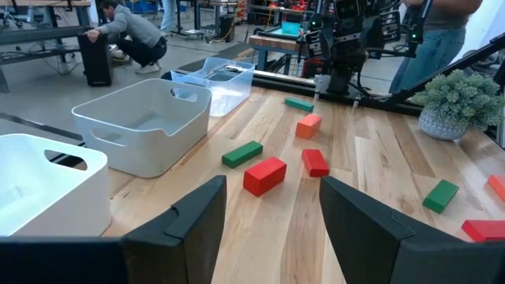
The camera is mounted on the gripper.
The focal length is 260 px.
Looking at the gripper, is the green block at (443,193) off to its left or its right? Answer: right
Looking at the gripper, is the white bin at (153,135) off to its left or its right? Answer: left
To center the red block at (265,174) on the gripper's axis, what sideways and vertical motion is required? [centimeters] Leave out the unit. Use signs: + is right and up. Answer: (0.5, -10.2)
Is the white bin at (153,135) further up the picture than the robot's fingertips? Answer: Yes
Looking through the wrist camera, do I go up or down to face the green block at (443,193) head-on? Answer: down
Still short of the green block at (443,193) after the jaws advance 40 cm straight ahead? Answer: No
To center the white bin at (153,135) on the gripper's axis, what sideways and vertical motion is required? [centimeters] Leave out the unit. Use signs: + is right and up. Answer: (-13.9, -4.4)
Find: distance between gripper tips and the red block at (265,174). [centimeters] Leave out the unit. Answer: 24.0
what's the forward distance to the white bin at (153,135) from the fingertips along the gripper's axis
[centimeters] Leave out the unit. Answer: 21.2
